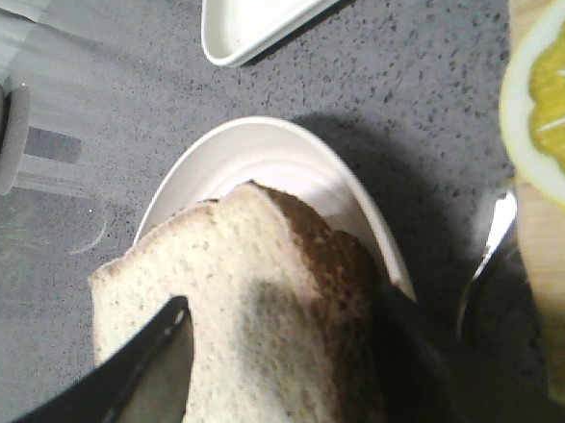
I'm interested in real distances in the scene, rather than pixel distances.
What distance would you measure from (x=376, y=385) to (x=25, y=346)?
425 millimetres

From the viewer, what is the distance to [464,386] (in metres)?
0.073

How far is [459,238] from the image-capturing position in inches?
5.37

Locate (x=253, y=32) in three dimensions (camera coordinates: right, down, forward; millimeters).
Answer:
(-15, -92, 240)

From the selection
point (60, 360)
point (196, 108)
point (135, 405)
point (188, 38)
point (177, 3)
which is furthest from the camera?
point (60, 360)

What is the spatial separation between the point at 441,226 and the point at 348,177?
1.29 inches

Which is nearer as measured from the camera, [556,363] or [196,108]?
[556,363]

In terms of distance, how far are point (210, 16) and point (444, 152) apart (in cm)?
17.3

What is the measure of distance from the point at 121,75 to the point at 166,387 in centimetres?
34.6

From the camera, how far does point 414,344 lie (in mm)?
87

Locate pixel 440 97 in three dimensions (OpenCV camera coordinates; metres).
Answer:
(0.050, -0.036, 0.150)

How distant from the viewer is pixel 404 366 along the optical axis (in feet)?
0.304

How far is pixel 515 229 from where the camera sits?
12.3 centimetres

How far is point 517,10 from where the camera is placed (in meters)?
0.120

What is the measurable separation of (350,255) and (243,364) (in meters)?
0.041

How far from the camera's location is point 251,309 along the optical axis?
129 millimetres

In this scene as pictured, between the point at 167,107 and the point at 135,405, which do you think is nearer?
the point at 135,405

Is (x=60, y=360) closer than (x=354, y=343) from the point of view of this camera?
No

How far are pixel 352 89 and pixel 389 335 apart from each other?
107 mm

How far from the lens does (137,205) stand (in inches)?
12.28

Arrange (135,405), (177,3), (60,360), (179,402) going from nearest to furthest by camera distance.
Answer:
(135,405) < (179,402) < (177,3) < (60,360)

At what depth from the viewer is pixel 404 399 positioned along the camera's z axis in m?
0.094

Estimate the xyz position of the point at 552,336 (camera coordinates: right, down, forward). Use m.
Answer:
(0.056, 0.026, 0.101)
